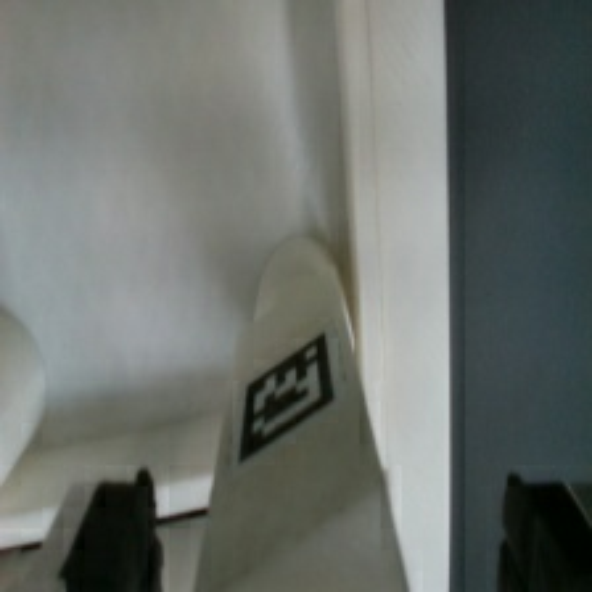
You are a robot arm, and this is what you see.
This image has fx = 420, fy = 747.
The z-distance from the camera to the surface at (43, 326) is 0.160 metres.
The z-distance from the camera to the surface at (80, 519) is 0.074 metres.
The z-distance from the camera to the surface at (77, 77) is 0.144 metres.
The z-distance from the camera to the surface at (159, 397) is 0.166 metres.
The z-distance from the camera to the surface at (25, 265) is 0.156 metres.
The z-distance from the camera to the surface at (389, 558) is 0.066 metres.
